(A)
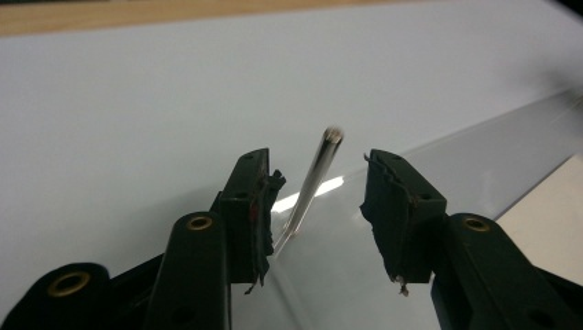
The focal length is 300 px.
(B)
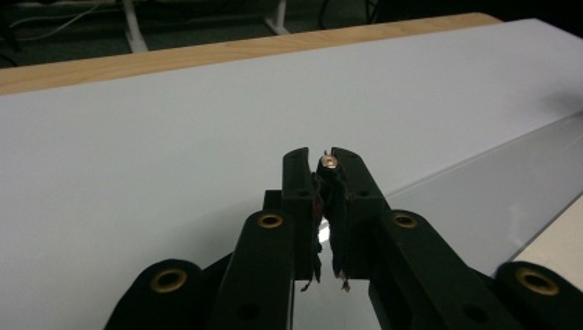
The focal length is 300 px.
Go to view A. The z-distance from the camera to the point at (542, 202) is 19.6 cm.
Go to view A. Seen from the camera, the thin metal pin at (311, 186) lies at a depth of 10.0 cm.
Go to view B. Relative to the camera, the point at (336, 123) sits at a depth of 21.6 cm.
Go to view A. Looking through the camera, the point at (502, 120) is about 24.2 cm away.
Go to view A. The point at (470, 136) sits 22.0 cm from the camera.
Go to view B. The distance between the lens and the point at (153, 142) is 17.8 cm.
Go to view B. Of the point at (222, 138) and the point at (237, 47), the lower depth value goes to the point at (222, 138).
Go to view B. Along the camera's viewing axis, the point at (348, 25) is 179.7 cm out.
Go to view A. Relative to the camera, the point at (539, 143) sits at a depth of 23.4 cm.
